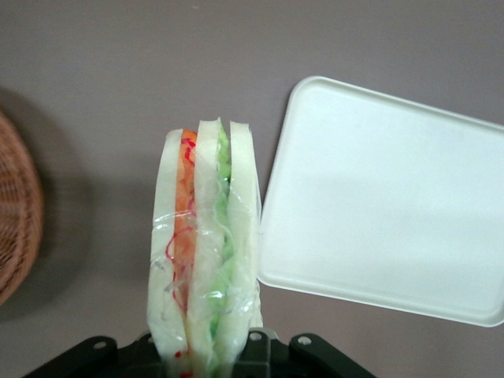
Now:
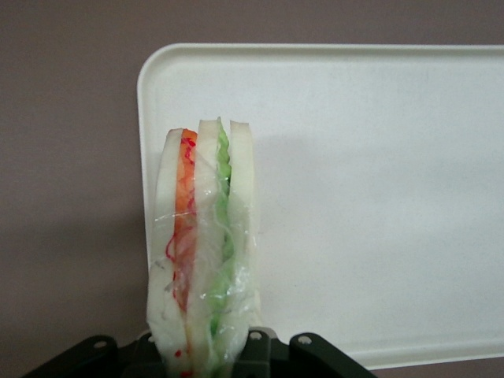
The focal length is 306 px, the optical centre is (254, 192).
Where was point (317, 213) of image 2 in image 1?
[371, 202]
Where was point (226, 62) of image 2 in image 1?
[345, 93]
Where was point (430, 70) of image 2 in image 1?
[468, 132]
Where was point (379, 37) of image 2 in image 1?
[442, 103]
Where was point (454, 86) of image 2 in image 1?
[480, 146]
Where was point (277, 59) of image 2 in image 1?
[377, 100]
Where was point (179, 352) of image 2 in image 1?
on the gripper
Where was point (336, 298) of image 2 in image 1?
[366, 258]
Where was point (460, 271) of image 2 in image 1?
[446, 263]
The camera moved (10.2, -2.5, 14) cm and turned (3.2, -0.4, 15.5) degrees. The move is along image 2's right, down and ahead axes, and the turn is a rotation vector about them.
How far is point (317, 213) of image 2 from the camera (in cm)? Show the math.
In image 1: (371, 202)
Lens distortion: small
With the camera's turn undone = (371, 202) rotated by (-3.2, 0.4, -15.5) degrees = (374, 187)
Shift in x = 374 - 317 = 57 px
Pixels from centre = 374 - 254 = 120 px
Depth = (focal length * move right - pixels from centre * move ahead) / shift = (306 * 10.2 - 120 * 14) / 57 = (3121.2 - 1680) / 57 = 1441.2 / 57 = 25.3 cm
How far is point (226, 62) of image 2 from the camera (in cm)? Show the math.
In image 1: (345, 93)
Lens distortion: small
With the camera's turn undone = (345, 93) rotated by (-3.2, 0.4, -15.5) degrees = (319, 91)
Shift in x = 319 - 226 = 93 px
Pixels from centre = 319 - 254 = 65 px
Depth = (focal length * move right - pixels from centre * move ahead) / shift = (306 * 10.2 - 65 * 14) / 93 = (3121.2 - 910) / 93 = 2211.2 / 93 = 23.8 cm
